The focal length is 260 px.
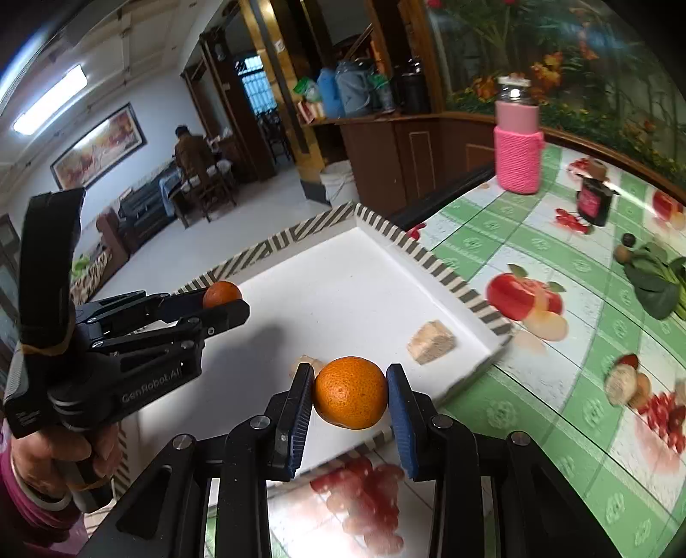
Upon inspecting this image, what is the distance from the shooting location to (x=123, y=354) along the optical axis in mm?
89

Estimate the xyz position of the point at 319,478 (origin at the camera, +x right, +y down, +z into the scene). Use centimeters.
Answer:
(-1.7, 11.6, 15.0)

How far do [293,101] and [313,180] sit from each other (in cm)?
73.9

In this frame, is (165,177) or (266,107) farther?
(266,107)

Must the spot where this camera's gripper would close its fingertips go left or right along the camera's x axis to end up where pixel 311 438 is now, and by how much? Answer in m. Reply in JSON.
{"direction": "left", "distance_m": 0.024}

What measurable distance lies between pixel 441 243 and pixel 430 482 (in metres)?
0.241

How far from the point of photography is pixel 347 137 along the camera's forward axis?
1362mm

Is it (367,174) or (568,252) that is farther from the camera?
(367,174)

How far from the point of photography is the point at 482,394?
0.162 meters

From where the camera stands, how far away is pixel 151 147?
300.8 cm

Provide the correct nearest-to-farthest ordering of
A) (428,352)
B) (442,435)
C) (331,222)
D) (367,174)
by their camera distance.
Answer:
(442,435) < (428,352) < (331,222) < (367,174)

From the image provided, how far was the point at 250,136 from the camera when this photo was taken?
2832 millimetres

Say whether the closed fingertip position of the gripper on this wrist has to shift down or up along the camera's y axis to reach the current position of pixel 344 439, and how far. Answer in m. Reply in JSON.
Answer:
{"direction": "down", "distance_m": 0.052}

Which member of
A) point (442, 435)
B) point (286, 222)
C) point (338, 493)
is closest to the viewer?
point (442, 435)

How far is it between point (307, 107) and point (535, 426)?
2.014 meters

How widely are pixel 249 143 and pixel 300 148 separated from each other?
1590mm

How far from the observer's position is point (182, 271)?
6.892 feet

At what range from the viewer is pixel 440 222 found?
12.06 inches

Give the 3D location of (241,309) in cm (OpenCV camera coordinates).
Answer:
(-7.1, 0.3, 17.1)

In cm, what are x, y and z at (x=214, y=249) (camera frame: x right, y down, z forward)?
(-119.2, -51.5, 217.5)

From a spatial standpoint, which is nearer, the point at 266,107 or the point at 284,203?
the point at 284,203

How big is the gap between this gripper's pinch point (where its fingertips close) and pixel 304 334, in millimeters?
103

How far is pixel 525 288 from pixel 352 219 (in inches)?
8.07

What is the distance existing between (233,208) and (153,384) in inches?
126.66

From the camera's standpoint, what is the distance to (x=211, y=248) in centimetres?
221.0

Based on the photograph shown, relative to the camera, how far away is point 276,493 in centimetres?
14.3

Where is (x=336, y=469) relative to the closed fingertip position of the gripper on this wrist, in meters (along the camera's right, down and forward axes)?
(-0.007, 0.072, 0.023)
